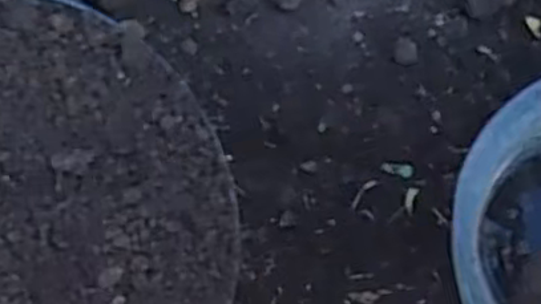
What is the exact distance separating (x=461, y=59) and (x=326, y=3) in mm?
91

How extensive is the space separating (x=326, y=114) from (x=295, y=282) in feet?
0.34

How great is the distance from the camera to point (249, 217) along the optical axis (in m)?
0.53

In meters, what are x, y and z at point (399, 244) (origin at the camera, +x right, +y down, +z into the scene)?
(0.078, 0.057, 0.542)

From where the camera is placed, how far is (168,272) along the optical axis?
0.36m

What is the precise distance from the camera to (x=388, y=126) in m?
0.54

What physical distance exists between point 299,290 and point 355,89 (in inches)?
5.05

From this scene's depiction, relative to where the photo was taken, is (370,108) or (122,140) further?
(370,108)

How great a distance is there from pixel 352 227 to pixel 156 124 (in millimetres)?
211

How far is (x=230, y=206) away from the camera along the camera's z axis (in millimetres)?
370

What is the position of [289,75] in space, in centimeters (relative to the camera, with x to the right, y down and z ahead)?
(1.1, -4.8, 54.1)

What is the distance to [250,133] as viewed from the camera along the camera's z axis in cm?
53.6

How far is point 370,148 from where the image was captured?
1.773 ft

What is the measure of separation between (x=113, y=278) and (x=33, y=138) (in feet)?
0.22

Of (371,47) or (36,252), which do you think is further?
(371,47)

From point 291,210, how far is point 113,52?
20.2 centimetres

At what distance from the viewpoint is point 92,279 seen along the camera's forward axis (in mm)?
354

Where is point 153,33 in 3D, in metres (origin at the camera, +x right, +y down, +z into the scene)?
(-0.074, -0.075, 0.539)

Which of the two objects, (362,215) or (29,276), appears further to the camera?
(362,215)

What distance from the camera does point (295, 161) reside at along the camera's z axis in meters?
0.54

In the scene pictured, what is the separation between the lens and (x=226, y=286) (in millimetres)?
369
